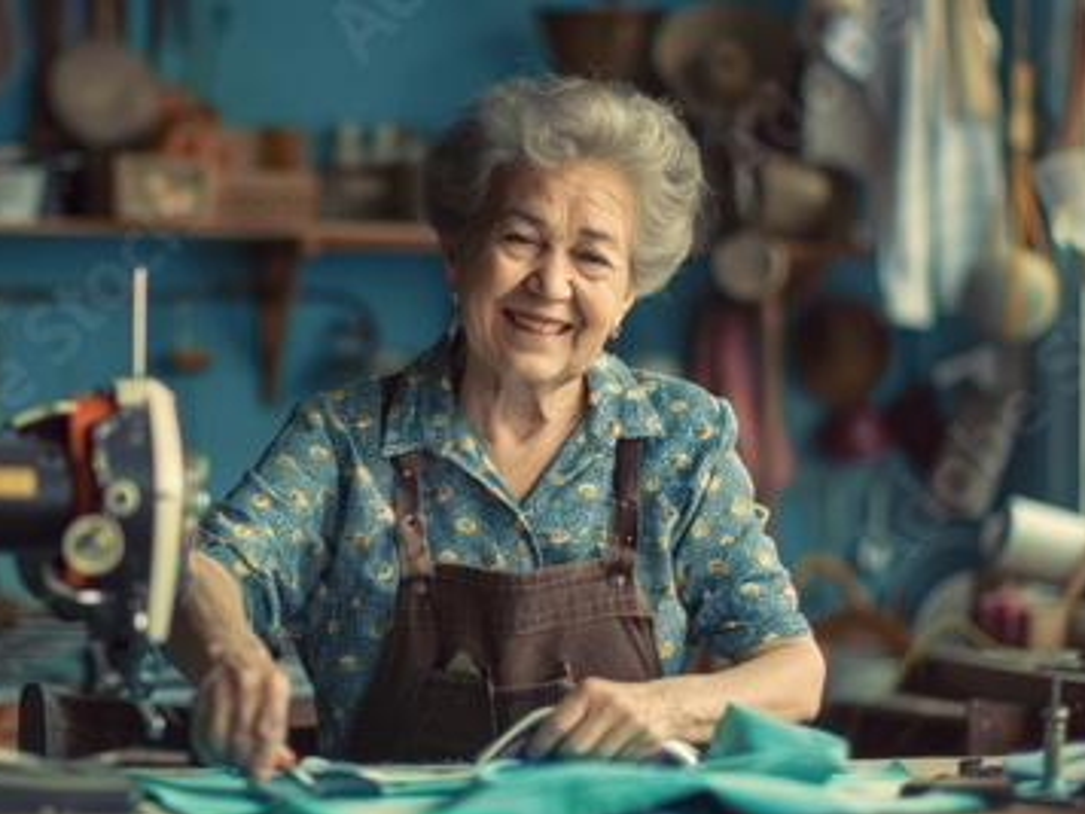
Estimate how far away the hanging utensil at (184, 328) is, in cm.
616.4
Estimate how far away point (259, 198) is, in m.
5.969
